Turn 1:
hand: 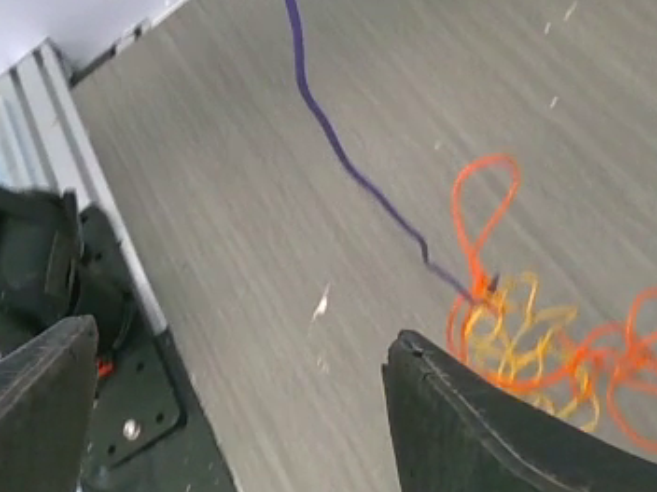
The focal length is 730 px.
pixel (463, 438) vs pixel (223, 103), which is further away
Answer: Pixel (223, 103)
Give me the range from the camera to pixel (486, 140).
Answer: Roughly 46.6 cm
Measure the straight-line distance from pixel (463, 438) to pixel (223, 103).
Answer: Roughly 49.2 cm
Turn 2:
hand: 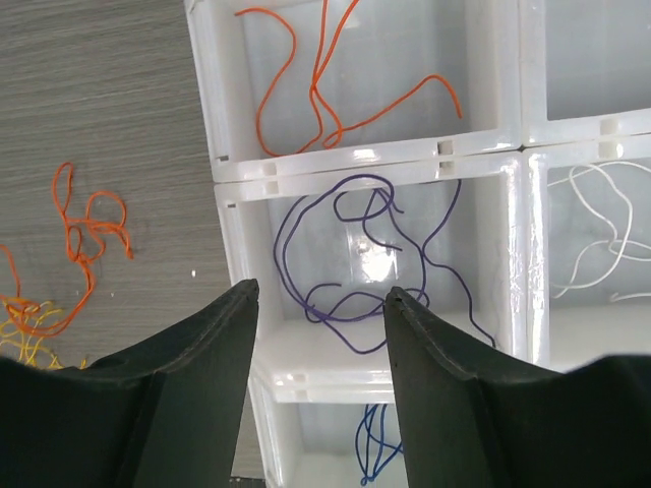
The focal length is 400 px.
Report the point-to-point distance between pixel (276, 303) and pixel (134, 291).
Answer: Roughly 13.0 cm
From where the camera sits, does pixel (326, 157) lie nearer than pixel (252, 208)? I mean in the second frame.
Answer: Yes
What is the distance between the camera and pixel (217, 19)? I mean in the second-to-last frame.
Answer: Roughly 59.8 cm
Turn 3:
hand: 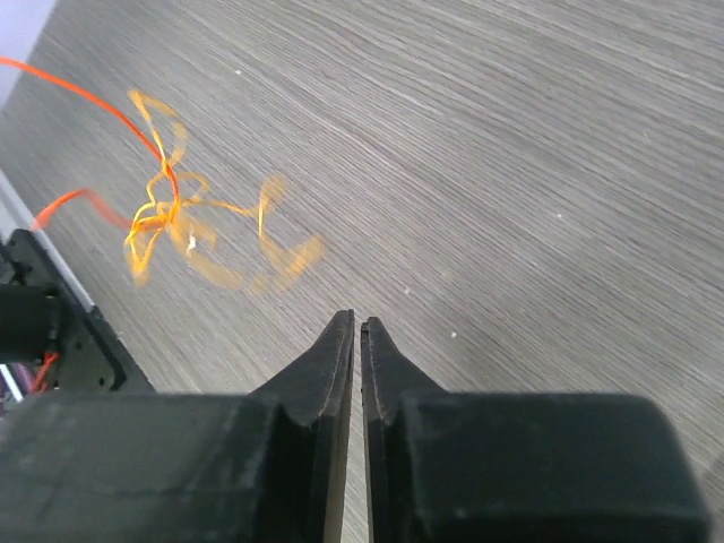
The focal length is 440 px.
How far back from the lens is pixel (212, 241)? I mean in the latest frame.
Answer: Roughly 30.8 cm
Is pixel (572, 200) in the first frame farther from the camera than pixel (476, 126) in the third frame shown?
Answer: Yes
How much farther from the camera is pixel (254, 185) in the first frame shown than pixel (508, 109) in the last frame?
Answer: 28.8 cm
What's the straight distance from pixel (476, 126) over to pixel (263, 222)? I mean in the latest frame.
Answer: Roughly 14.5 cm
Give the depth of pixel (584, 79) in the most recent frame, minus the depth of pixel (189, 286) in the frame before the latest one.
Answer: -10.6 cm
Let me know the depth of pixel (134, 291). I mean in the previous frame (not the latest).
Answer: Roughly 33.2 cm
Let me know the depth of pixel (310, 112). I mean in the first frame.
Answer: Roughly 52.5 cm
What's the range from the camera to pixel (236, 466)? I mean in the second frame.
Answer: Roughly 35.2 cm
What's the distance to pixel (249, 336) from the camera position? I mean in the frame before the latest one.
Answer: Roughly 13.3 cm
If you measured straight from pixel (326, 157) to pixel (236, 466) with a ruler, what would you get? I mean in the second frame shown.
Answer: Roughly 29.6 cm
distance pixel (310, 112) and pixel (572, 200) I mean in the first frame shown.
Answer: Roughly 19.0 cm
